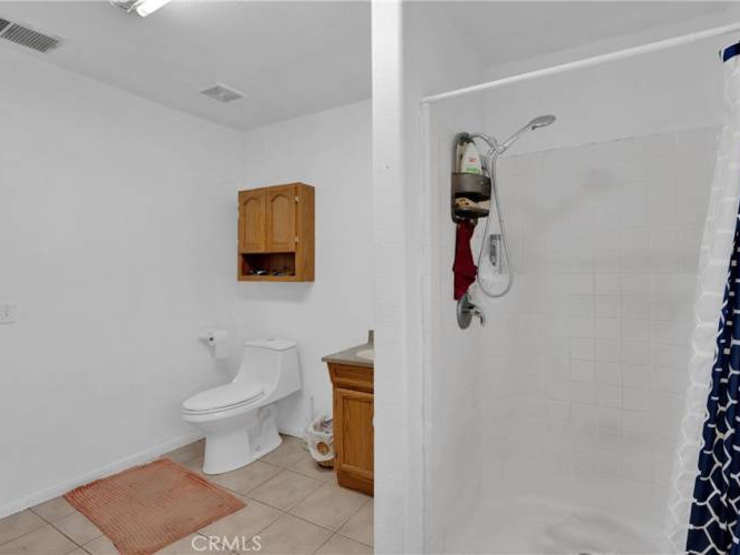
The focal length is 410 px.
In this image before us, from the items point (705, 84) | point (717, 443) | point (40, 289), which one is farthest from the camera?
point (40, 289)

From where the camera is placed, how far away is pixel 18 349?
228cm

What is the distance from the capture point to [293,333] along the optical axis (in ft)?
10.2

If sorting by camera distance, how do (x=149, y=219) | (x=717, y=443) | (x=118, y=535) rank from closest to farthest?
(x=717, y=443) < (x=118, y=535) < (x=149, y=219)

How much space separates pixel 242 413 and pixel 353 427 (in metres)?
0.78

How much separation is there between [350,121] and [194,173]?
4.02ft

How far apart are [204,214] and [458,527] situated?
2.67 meters

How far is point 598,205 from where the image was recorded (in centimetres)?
189

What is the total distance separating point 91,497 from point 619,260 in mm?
3063

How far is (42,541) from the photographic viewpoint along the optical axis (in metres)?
2.00

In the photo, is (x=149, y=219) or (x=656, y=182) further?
(x=149, y=219)

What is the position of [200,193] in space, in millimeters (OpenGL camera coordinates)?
(-1265, 629, -3132)

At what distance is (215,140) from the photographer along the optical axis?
3.23m

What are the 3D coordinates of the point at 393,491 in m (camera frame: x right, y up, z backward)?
(0.09, -0.76, -1.44)

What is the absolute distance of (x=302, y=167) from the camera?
3077 millimetres

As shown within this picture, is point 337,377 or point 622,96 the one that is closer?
point 622,96

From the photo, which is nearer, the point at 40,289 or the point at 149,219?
the point at 40,289

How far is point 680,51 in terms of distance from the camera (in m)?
1.75

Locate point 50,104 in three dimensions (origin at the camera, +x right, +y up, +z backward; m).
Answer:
(-1.79, 0.97, -2.39)

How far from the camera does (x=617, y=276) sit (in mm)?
1868

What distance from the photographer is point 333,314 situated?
294 cm

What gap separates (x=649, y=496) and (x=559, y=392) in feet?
1.87

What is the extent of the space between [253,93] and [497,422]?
2.50 metres
